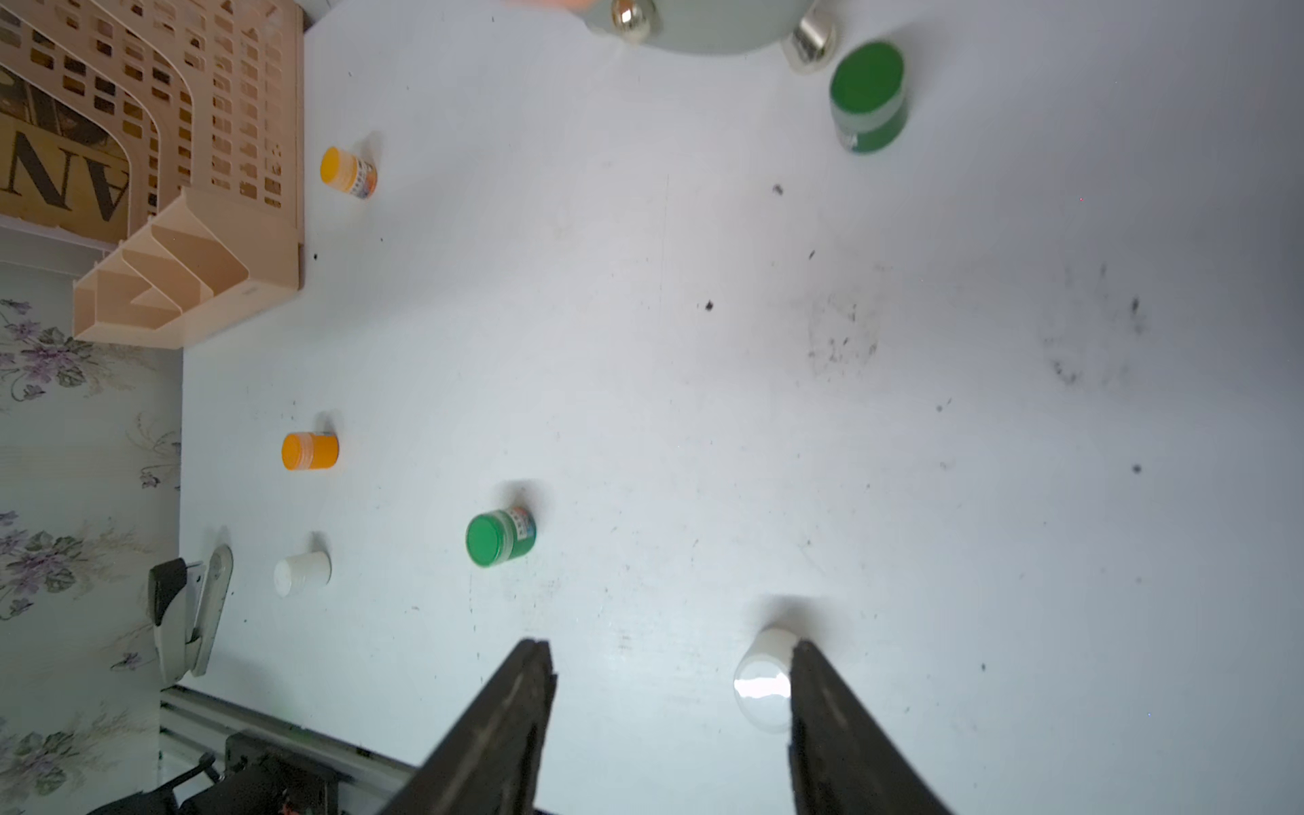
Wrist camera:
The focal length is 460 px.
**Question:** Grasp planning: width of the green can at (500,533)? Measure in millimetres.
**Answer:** Roughly 31mm.

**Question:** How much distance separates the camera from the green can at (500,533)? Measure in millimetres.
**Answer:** Roughly 297mm.

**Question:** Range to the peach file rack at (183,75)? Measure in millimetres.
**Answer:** Roughly 426mm.

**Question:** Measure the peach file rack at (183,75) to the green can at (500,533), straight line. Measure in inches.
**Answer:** Roughly 20in.

